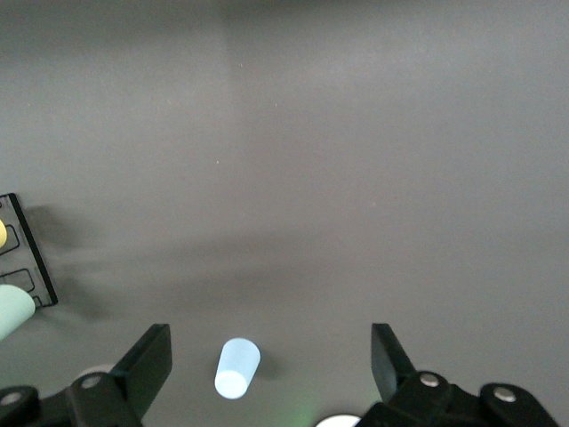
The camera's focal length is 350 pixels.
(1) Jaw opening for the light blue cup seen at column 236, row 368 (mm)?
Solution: My estimate is 67 millimeters.
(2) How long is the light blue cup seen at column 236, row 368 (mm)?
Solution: It's 107 millimeters long.
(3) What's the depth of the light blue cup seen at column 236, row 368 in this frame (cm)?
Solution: 58.9 centimeters or so.
